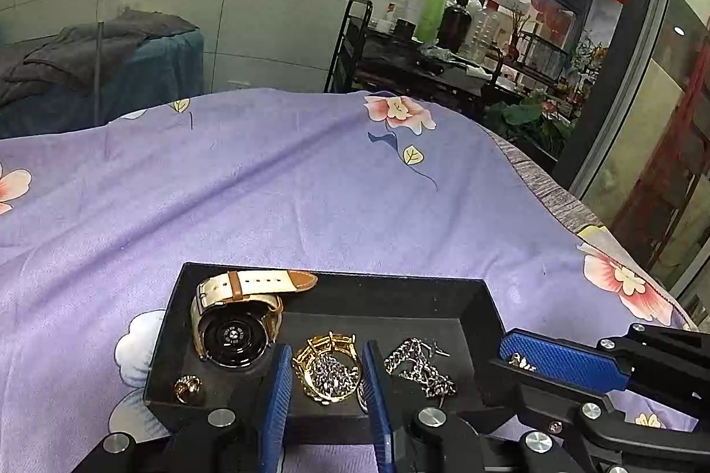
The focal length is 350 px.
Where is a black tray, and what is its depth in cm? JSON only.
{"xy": [387, 311], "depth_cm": 23.8}
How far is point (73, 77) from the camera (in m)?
0.570
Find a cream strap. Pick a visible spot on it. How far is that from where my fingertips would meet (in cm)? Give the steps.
Where the fingertips would meet: at (327, 353), depth ≈ 13.1 cm
Cream strap: at (236, 285), depth ≈ 17.5 cm
Ahead = object depth − fingertip depth = 17.5 − 13.1 = 4.4 cm
Right of the fingertips ≈ -4.6 cm
Down from the fingertips ≈ -2.2 cm
Total distance = √(ahead² + right² + down²) = √(4.4² + (-4.6)² + (-2.2)²) = 6.7 cm
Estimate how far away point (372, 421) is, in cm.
8.6
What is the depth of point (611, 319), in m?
0.260
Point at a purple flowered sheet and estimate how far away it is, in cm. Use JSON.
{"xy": [25, 264], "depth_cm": 18.4}
